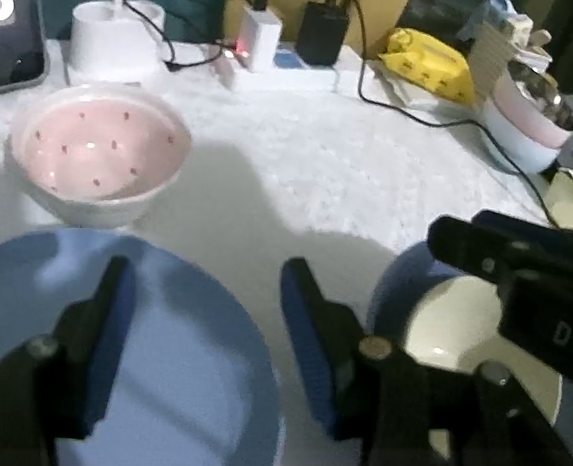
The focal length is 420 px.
1. The blue bowl at 408,280 and the surface at 112,171: which of them is farther from the lens? Answer in JSON.
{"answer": "surface at 112,171"}
2. The surface at 458,249 and the blue plate at 179,439: which of them is farther from the lens? Answer in JSON.
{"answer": "blue plate at 179,439"}
3. The surface at 56,178 and the surface at 451,136: which of them is farther from the lens? Answer in JSON.
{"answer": "surface at 451,136"}
4. The surface at 350,224 and the surface at 365,150: which of them is farther from the lens? Answer in JSON.
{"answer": "surface at 365,150"}
